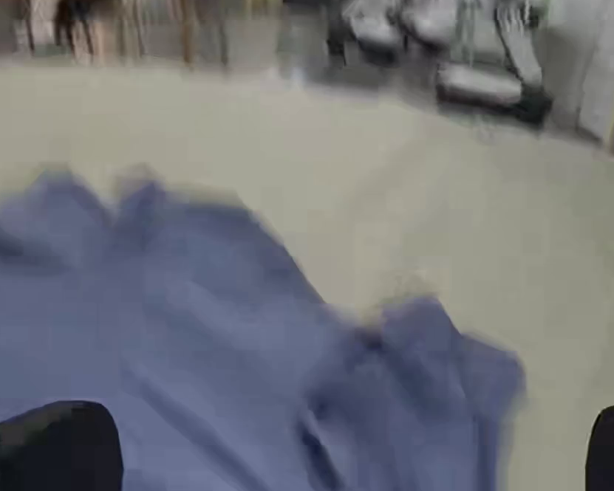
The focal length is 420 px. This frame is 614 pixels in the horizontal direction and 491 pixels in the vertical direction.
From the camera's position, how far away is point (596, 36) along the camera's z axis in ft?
7.61

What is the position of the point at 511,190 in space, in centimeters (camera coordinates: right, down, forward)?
(35.1, -9.1, 65.9)

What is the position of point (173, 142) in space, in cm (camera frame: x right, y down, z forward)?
(-23.4, -17.4, 68.9)

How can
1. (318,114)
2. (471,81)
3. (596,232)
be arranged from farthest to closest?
(471,81), (318,114), (596,232)

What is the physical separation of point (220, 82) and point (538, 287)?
36.94 inches

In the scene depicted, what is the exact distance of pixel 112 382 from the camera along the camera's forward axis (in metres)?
0.31

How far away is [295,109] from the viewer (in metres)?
0.91

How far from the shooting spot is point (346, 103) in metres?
0.99

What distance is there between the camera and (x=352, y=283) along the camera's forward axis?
0.43 metres

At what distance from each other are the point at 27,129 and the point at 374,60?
3.33 metres

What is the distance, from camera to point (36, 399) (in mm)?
256

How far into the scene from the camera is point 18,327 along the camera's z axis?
0.33 meters

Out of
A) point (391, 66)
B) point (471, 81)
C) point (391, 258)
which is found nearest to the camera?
point (391, 258)

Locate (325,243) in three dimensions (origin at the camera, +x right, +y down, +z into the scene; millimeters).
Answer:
(21, -2, 489)

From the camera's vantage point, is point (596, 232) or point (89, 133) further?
point (89, 133)

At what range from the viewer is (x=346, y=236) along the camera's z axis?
0.51 metres

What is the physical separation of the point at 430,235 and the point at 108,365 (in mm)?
396

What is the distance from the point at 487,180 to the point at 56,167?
0.72 m

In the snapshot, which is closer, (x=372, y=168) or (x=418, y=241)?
(x=418, y=241)

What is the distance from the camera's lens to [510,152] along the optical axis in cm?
83.0

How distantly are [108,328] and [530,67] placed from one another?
254.6cm

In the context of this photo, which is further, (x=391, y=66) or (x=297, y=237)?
(x=391, y=66)

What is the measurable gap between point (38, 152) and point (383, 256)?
0.59 metres
